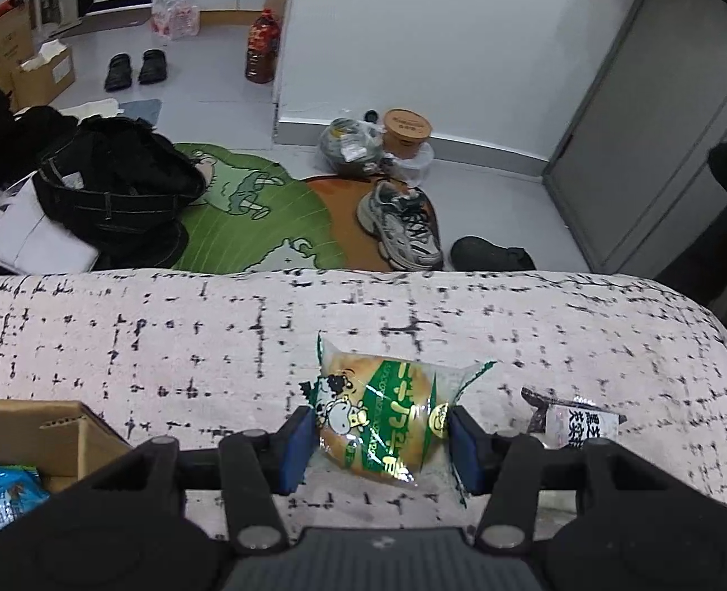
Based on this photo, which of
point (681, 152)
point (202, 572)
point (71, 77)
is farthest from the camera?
point (71, 77)

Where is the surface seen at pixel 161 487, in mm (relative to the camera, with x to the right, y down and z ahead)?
(-41, 38, 70)

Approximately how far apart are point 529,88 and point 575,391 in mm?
1156

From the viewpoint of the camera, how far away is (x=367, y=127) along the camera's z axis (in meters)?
1.057

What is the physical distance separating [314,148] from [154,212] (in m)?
0.561

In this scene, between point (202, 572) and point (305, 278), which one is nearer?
point (202, 572)

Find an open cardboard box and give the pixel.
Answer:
[17, 435]

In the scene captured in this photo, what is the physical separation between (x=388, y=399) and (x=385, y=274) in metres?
0.186

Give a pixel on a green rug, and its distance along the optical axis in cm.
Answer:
[253, 216], 96.4 cm

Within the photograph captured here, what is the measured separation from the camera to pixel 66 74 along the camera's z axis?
1.192 metres

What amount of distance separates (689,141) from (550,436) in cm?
101.1

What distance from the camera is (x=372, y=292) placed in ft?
0.945

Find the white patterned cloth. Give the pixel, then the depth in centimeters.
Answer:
(162, 346), 24.0 centimeters

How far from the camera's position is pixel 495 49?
3.285 ft

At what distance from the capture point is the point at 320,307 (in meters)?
0.277

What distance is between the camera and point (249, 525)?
62 mm

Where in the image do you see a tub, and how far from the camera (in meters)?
[406,127], 1.056 meters

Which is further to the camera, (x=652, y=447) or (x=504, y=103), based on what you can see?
(x=504, y=103)

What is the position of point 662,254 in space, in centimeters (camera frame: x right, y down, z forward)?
(76.5, -11.6, 86.3)

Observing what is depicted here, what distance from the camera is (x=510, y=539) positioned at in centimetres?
5.6

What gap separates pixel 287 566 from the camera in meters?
0.051
